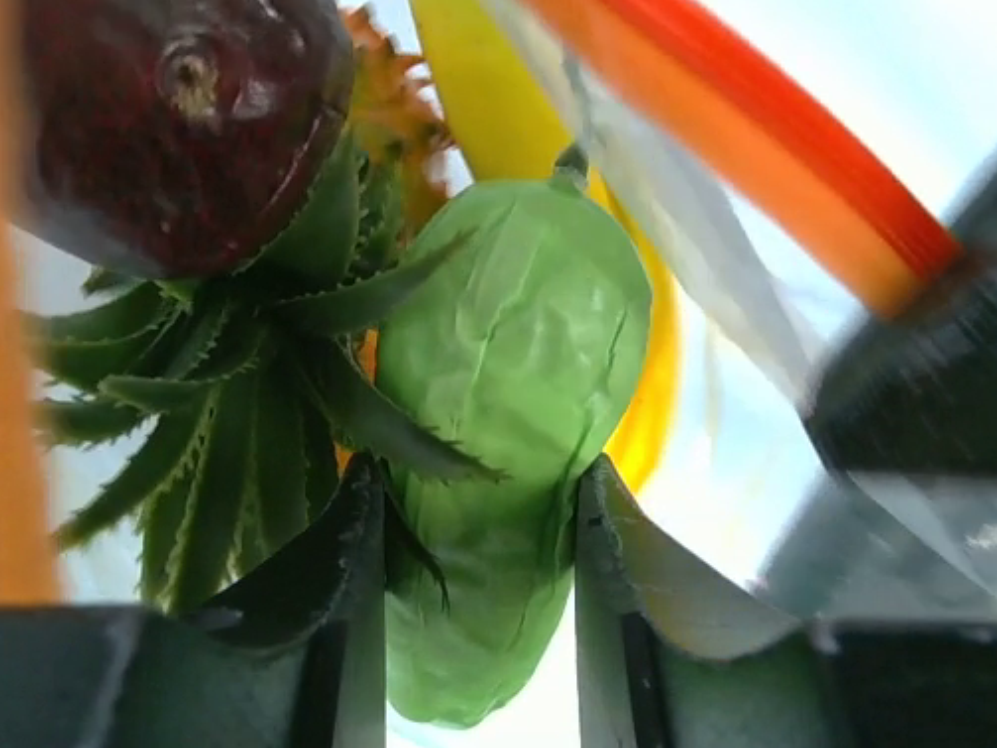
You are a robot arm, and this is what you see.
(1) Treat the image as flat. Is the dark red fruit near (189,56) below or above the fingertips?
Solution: Above
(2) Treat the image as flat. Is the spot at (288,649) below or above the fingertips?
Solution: Below
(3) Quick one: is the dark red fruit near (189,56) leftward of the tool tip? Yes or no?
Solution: Yes
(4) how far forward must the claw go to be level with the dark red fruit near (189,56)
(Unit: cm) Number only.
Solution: 0.7
